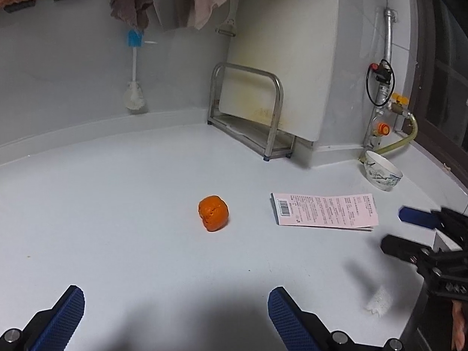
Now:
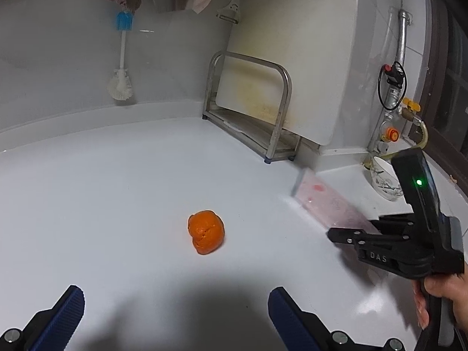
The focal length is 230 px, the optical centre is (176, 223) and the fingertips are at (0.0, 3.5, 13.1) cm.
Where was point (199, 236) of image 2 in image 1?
[208, 215]
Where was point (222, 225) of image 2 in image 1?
[226, 207]
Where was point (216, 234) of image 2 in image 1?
[221, 212]
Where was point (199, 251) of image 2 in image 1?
[208, 228]
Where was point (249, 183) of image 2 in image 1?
[250, 178]
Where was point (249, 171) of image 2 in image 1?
[250, 169]
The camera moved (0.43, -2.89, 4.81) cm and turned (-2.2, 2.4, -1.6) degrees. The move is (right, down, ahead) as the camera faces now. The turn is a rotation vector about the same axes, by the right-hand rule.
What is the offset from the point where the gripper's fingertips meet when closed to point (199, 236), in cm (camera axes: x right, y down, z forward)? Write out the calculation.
In image 1: (208, 215)
Lens distortion: small
Without the rotation = (208, 215) rotated by (2.2, -2.4, 1.6) degrees = (199, 207)
Disparity in y = 207 - 236 = -29 px
Pixels from centre = 207 - 223 = -16 px
Depth = (focal length · move down - pixels from centre · move ahead) / disparity = (230 · (-2.89) - (-16) · 4.81) / (-29) = (-664.7 - (-76.96)) / (-29) = -587.74 / (-29) = 20.3 cm
Right of the camera = (x - centre x) · depth / focal length = (199 - 176) · 20.3 / 230 = 2.0 cm
Down from the camera = (y - centre y) · depth / focal length = (236 - 223) · 20.3 / 230 = 1.1 cm
From the fingertips = (right, down, depth) - fingertips = (2.0, 1.1, 20.3) - (0.0, 3.5, 13.1) = (2.0, -2.4, 7.2) cm
Between the fingers? no
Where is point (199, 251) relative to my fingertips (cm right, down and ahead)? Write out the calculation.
In image 1: (208, 228)
Lens distortion: small
Without the rotation = (208, 228) rotated by (2.2, -2.4, 1.6) degrees = (198, 220)
Disparity in y = 220 - 251 = -31 px
Pixels from centre = 220 - 223 = -3 px
Depth = (focal length · move down - pixels from centre · move ahead) / disparity = (230 · (-2.89) - (-3) · 4.81) / (-31) = (-664.7 - (-14.43)) / (-31) = -650.27 / (-31) = 21.0 cm
Right of the camera = (x - centre x) · depth / focal length = (199 - 176) · 21.0 / 230 = 2.1 cm
Down from the camera = (y - centre y) · depth / focal length = (251 - 223) · 21.0 / 230 = 2.6 cm
From the fingertips = (right, down, depth) - fingertips = (2.1, 2.6, 21.0) - (0.0, 3.5, 13.1) = (2.1, -0.9, 7.9) cm
Between the fingers? no
